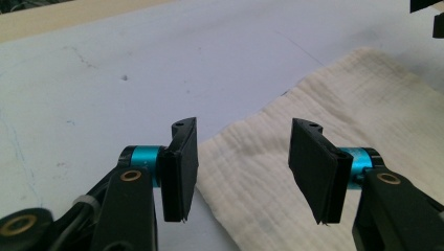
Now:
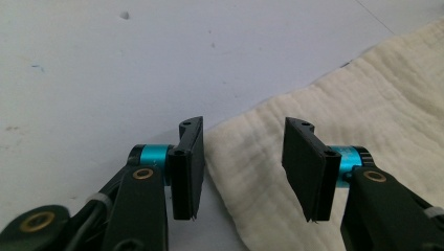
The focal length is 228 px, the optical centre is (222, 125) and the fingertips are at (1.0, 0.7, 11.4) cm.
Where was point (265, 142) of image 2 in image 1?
[227, 155]
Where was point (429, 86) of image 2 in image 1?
[342, 102]
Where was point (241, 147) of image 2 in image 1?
[211, 159]
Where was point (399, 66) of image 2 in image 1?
[322, 90]
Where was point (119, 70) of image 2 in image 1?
[124, 117]
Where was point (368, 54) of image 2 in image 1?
[300, 84]
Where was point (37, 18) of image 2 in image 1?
[65, 88]
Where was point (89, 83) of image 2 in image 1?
[105, 128]
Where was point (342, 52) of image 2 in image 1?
[282, 84]
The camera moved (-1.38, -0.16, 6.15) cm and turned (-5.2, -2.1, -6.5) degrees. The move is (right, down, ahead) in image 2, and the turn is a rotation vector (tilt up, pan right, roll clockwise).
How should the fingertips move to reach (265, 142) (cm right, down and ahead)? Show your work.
Match in image 1: (227, 155)
Lens distortion: small
Corrected for the turn = (227, 155) rotated by (5.2, 2.1, 6.5) degrees = (233, 135)
Shift in x = 233 - 265 = -32 px
Pixels from centre = 233 - 222 = 11 px
Depth = (focal length * move right - pixels from centre * move ahead) / shift = (228 * (-1.38) - 11 * 6.15) / (-32) = (-314.64 - 67.65) / (-32) = -382.29 / (-32) = 11.9 cm
Right of the camera = (x - centre x) * depth / focal length = (265 - 222) * 11.9 / 228 = 2.2 cm
Down from the camera = (y - centre y) * depth / focal length = (142 - 125) * 11.9 / 228 = 0.9 cm
From the fingertips = (right, down, depth) - fingertips = (2.2, 0.9, 11.9) - (1.0, 0.7, 11.4) = (1.2, 0.2, 0.5) cm
Would the fingertips close on that exact spot? maybe
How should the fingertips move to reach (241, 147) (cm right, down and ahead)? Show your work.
Match in image 1: (211, 159)
Lens distortion: small
Corrected for the turn = (211, 159) rotated by (5.2, 2.1, 6.5) degrees = (217, 137)
Shift in x = 217 - 241 = -24 px
Pixels from centre = 217 - 222 = -5 px
Depth = (focal length * move right - pixels from centre * move ahead) / shift = (228 * (-1.38) - (-5) * 6.15) / (-24) = (-314.64 - (-30.75)) / (-24) = -283.89 / (-24) = 11.8 cm
Right of the camera = (x - centre x) * depth / focal length = (241 - 222) * 11.8 / 228 = 1.0 cm
Down from the camera = (y - centre y) * depth / focal length = (147 - 125) * 11.8 / 228 = 1.1 cm
From the fingertips = (right, down, depth) - fingertips = (1.0, 1.1, 11.8) - (1.0, 0.7, 11.4) = (0.0, 0.4, 0.4) cm
Would the fingertips close on that exact spot? yes
